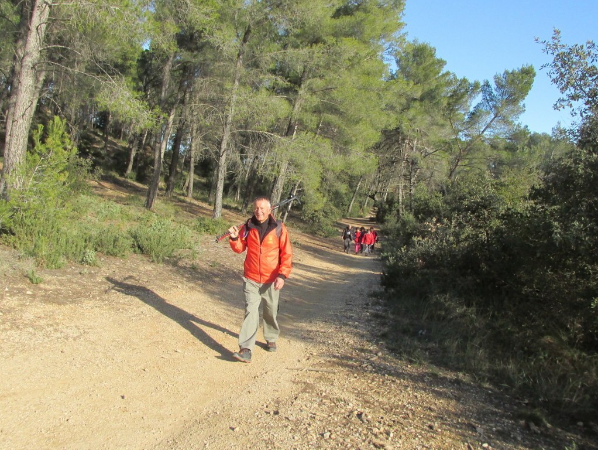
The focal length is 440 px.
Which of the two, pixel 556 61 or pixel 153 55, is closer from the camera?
pixel 556 61

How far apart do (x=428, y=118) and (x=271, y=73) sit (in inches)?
578

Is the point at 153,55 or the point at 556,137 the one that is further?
the point at 153,55

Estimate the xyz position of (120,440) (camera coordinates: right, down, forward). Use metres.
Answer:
(-1.25, 1.50, 3.10)

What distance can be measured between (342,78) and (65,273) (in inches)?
536

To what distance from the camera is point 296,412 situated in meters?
3.77

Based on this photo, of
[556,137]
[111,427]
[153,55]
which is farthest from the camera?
[153,55]

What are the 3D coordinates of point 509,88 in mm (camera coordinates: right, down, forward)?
(13791, -8893, 28963)

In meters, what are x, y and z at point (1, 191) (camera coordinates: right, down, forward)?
(-4.98, -0.55, 7.42)

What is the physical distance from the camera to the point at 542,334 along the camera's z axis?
5688 millimetres

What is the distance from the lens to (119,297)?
632 cm

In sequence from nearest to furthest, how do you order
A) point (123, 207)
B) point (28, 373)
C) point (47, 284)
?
point (28, 373), point (47, 284), point (123, 207)

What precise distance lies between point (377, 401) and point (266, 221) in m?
2.21

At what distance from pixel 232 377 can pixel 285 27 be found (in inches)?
556

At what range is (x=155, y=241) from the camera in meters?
9.12

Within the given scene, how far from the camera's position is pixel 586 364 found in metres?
4.95

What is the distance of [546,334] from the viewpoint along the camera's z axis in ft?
18.6

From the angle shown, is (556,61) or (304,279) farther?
(304,279)

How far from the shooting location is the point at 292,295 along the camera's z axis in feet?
30.9

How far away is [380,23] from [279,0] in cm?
600

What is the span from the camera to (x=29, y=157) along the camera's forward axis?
23.3 feet

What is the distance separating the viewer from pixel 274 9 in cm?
1517

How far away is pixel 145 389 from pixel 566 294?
5.18 metres
